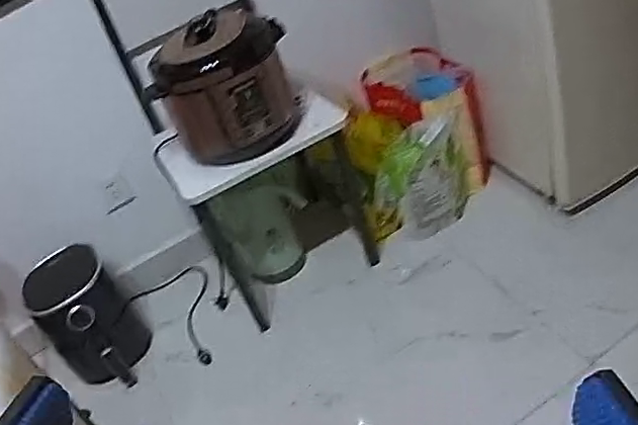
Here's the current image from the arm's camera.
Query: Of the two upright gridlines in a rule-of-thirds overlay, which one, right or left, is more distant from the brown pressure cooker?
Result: Right
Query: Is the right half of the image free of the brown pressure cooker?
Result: Yes
